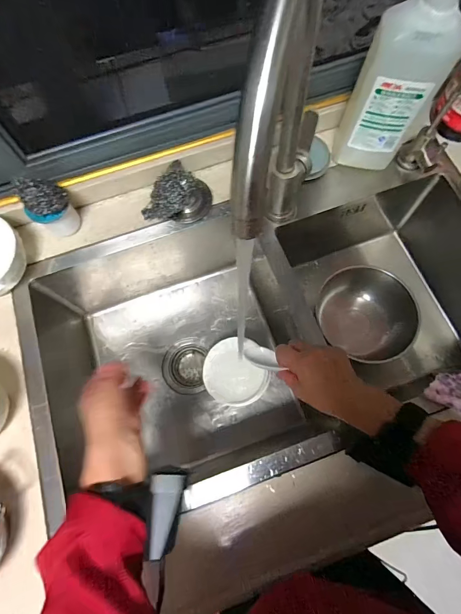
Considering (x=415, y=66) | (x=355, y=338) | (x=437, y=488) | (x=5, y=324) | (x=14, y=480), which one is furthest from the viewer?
(x=355, y=338)

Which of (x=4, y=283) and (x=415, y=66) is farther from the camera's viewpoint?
(x=4, y=283)

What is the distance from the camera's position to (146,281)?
2.238 feet

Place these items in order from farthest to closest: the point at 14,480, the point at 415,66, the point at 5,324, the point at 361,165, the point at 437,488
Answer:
the point at 361,165 > the point at 5,324 > the point at 14,480 > the point at 415,66 > the point at 437,488

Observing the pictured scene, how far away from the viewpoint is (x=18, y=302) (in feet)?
1.670

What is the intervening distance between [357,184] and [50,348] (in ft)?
2.155

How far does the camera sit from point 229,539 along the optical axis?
15.48 inches

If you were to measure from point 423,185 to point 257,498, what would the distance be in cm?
58.1

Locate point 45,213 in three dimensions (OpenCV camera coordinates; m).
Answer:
(-0.259, -0.131, 0.460)

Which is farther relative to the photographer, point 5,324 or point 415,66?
point 5,324

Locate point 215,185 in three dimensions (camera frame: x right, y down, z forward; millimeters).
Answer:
(-25, -204, 551)

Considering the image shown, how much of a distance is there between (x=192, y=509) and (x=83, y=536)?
0.506ft

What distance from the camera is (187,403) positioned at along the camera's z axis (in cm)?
63.9

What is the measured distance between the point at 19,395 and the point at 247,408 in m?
0.370

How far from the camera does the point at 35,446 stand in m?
0.442

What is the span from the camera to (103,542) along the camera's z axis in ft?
0.927

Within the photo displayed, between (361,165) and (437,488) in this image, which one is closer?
(437,488)

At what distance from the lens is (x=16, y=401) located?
0.457 meters

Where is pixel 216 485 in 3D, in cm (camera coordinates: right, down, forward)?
(-1.7, 22.7, 41.7)

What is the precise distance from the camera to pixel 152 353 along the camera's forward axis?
25.90 inches

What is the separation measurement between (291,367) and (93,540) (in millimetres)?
265

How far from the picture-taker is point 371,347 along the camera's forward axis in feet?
2.073

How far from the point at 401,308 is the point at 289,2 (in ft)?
1.788
